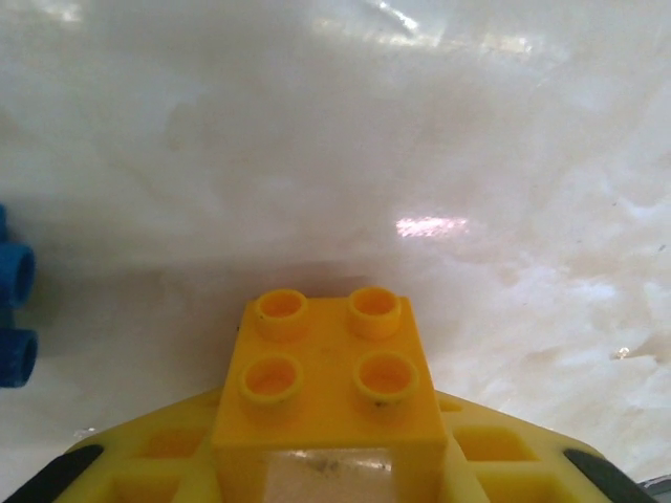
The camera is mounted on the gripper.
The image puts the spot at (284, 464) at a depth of 0.06 metres.
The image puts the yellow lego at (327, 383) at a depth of 0.06 metres.
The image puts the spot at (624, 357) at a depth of 0.13 metres.
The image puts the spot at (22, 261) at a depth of 0.06 metres.
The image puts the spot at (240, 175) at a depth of 0.07 metres.
